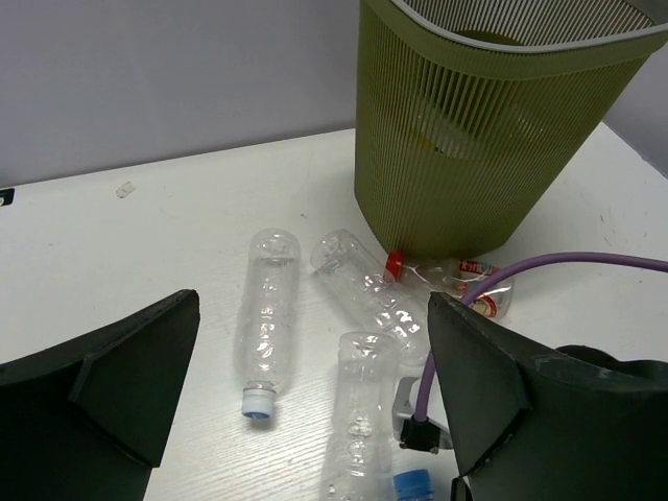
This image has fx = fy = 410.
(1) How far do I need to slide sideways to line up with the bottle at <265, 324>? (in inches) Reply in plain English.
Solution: The sideways correction needed to align the end effector with the bottle at <265, 324> is 2.4 in to the left.
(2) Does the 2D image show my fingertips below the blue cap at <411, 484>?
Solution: No.
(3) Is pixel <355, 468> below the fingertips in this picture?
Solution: Yes.
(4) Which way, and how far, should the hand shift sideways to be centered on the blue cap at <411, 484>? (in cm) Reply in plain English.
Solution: In the left-right direction, the blue cap at <411, 484> is displaced from the claw by 8.5 cm to the right.
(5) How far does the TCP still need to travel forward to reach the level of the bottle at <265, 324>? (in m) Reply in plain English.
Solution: To be level with the bottle at <265, 324>, the gripper must still advance 0.143 m.
